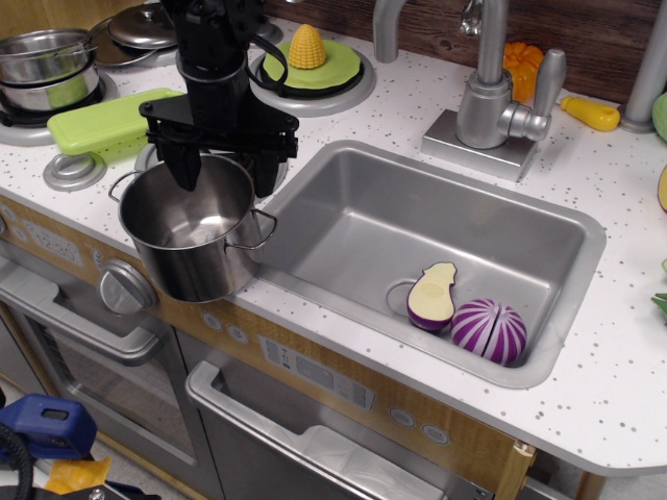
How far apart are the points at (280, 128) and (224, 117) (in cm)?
3.6
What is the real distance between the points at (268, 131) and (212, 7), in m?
0.087
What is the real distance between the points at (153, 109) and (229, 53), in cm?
7.7
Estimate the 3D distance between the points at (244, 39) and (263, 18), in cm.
2.5
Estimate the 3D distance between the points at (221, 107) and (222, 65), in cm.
3.5
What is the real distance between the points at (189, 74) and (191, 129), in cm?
6.7
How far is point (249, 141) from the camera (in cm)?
42.0
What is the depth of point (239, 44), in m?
0.352
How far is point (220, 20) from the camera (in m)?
0.337
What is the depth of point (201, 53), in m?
0.355
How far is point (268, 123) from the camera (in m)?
0.405
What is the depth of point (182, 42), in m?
0.354
